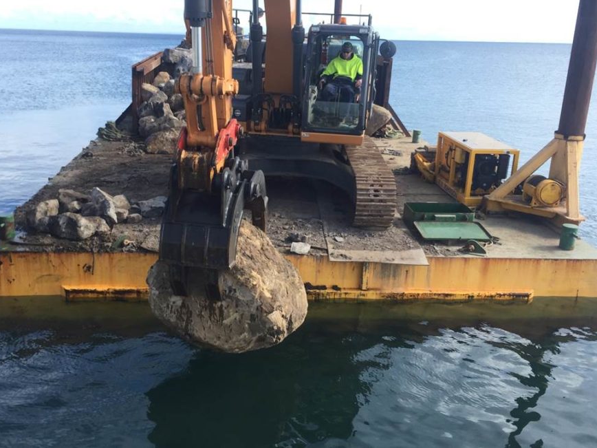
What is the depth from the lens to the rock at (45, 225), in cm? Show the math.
Opposite edges: (35, 222), (55, 221)
Real size across the view ≈ 33.0 cm
Apparent size = √((55 − 35)² + (222 − 221)²) = 20 px
Focal length ≈ 580 px
Distance from the camera = focal length × real size ÷ apparent size = 580 × 33.0 ÷ 20 = 957.0 cm
